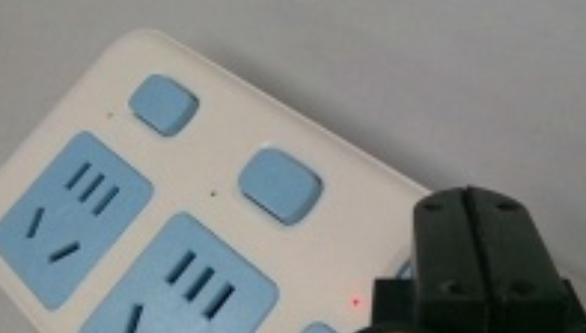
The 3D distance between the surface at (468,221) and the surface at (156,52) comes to 4.0 inches.
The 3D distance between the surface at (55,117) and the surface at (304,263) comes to 3.4 inches.
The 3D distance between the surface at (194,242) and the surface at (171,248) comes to 0.2 inches.
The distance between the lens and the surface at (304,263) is 4.8 inches.
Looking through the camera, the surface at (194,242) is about 5.3 inches away.
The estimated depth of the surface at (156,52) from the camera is 6.6 inches.
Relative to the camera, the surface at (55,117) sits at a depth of 6.8 inches.
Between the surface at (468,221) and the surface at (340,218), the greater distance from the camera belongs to the surface at (340,218).
